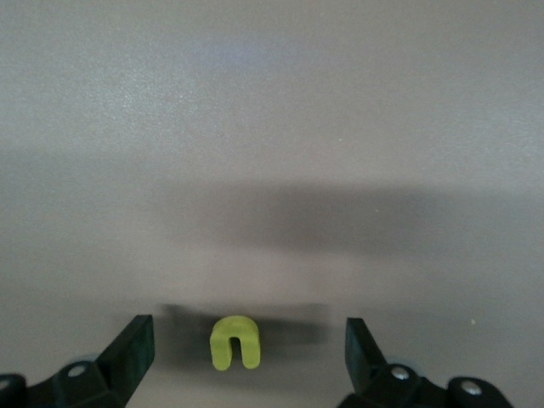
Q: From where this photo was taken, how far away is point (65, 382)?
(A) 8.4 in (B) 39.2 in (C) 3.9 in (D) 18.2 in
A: C
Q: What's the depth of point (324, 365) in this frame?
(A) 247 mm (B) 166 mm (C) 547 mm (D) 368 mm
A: B
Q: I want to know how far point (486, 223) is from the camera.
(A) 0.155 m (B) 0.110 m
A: A
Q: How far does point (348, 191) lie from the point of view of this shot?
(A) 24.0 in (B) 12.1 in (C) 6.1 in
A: C
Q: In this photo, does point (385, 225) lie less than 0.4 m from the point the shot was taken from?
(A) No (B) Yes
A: B
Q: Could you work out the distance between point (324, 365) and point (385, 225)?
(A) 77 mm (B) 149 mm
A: A
